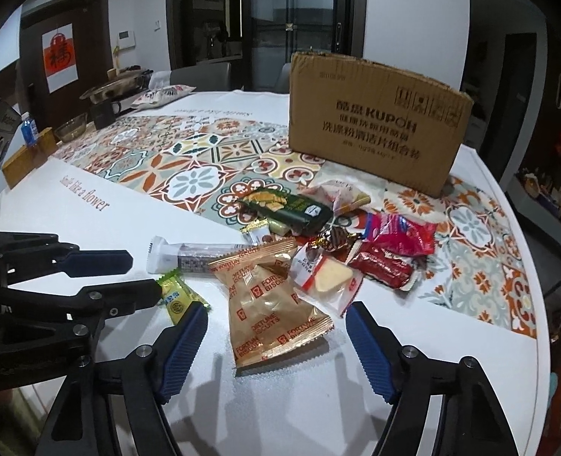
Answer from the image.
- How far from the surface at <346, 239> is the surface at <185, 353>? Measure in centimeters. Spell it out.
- fifteen centimetres
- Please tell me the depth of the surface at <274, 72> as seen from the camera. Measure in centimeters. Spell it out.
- one hundred forty-one centimetres
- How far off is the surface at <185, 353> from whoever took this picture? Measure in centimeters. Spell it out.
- eight centimetres
